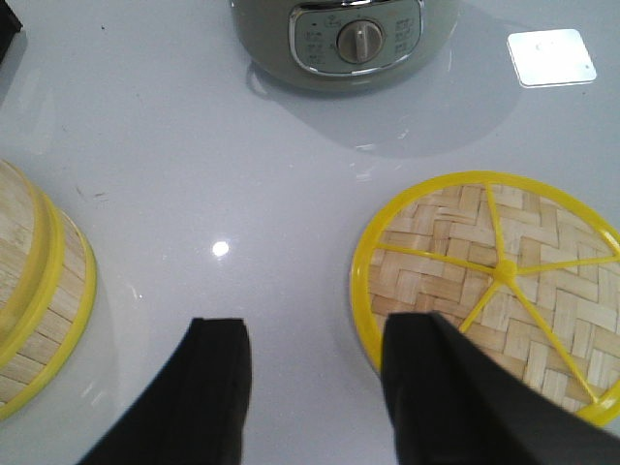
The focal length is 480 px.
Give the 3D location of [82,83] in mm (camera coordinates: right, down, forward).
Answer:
(-263, -161, 565)

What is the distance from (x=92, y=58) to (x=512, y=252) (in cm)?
52.2

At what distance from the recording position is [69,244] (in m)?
0.396

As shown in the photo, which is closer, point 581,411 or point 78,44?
point 581,411

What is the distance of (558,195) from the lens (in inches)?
15.98

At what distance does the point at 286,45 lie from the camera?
449 millimetres

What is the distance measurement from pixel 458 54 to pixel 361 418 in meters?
0.396

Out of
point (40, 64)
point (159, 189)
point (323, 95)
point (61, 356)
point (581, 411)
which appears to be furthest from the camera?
point (40, 64)

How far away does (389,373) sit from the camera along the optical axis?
104mm

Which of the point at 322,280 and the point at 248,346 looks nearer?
the point at 248,346

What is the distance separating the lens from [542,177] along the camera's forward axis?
0.441 meters

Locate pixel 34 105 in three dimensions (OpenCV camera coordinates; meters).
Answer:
(-0.313, -0.134, 0.554)

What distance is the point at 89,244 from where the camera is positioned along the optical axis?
0.447 metres

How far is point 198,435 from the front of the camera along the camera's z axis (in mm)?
72

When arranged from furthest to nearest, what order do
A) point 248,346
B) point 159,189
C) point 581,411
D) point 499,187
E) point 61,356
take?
point 159,189
point 499,187
point 61,356
point 581,411
point 248,346

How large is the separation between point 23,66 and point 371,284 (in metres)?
0.512

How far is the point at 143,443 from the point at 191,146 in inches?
17.81

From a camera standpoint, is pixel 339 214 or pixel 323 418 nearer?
pixel 323 418

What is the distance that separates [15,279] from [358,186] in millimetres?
287

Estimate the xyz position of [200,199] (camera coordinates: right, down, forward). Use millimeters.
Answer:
(-104, -22, 463)

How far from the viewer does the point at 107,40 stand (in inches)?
23.72

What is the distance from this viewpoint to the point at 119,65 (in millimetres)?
575

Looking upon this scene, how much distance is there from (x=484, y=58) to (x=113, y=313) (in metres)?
0.455
